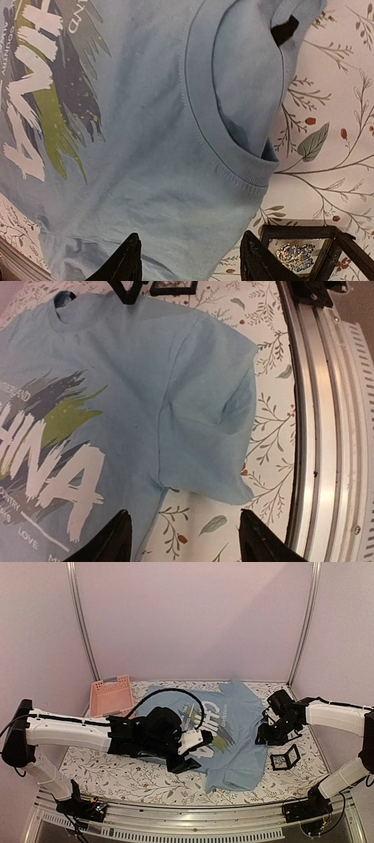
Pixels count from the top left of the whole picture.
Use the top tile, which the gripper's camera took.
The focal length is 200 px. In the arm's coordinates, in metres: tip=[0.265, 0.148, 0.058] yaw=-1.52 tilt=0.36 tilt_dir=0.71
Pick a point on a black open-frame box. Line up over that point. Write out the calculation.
Black open-frame box: at (318, 246)
Where the gripper would land: (206, 198)
Error right in the image: about 0.097 m
Error up in the image: about -0.044 m
Image right, in the arm's axes = (cos(yaw), sin(yaw)) = (cos(-1.52), sin(-1.52)) = (0.051, -0.999)
Image up, in the arm's axes = (-sin(yaw), cos(yaw)) = (0.999, 0.051)
Move = error right * image right + error up * image up = 0.097 * (0.051, -0.999) + (-0.044) * (0.999, 0.051) = (-0.039, -0.099) m
Target = tip + move = (0.265, 0.148) + (-0.039, -0.099) = (0.226, 0.049) m
Distance to move = sqrt((-0.039)^2 + (-0.099)^2) = 0.106 m
Lined up before the move (within 0.02 m)? 0.106 >= 0.02, so no
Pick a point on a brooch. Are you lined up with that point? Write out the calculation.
Brooch: at (295, 255)
Where the gripper would land: (206, 198)
Error right in the image: about 0.075 m
Error up in the image: about -0.047 m
Image right, in the arm's axes = (cos(yaw), sin(yaw)) = (cos(-1.52), sin(-1.52)) = (0.051, -0.999)
Image up, in the arm's axes = (-sin(yaw), cos(yaw)) = (0.999, 0.051)
Move = error right * image right + error up * image up = 0.075 * (0.051, -0.999) + (-0.047) * (0.999, 0.051) = (-0.043, -0.077) m
Target = tip + move = (0.265, 0.148) + (-0.043, -0.077) = (0.222, 0.071) m
Distance to move = sqrt((-0.043)^2 + (-0.077)^2) = 0.088 m
Lined up (within 0.02 m)? 0.088 >= 0.02, so no
